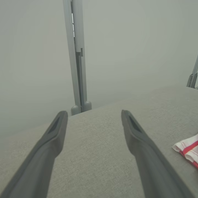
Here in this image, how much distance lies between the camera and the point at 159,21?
0.749 metres

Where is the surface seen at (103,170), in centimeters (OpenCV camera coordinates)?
(0.7, 11.5, 21.2)

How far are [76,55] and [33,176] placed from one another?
60.1 cm

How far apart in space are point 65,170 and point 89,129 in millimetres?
112

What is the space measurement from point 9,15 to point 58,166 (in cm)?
48.3

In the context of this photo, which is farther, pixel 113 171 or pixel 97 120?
pixel 97 120

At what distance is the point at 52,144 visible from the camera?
0.073 m

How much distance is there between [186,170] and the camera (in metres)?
0.208

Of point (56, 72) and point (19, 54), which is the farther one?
point (56, 72)

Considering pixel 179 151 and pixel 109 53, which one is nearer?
pixel 179 151

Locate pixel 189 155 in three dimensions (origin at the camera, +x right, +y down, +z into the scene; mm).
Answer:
(156, 96, 225)

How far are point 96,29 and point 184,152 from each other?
0.559 m

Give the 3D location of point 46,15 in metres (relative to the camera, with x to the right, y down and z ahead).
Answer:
(-0.185, -0.293, 0.478)

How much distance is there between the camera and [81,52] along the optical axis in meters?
0.603

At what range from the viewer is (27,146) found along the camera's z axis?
10.67 inches

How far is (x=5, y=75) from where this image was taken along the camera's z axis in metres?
0.476

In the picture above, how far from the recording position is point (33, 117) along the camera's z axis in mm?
588

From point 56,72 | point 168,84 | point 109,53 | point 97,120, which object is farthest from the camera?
point 168,84

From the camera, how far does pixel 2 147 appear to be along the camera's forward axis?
10.78 inches

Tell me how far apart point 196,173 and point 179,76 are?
101.5 cm

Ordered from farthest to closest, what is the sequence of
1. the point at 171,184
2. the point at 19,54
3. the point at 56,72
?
the point at 56,72 > the point at 19,54 > the point at 171,184

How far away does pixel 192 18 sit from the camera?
34.29 inches

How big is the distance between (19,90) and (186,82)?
48.42 inches
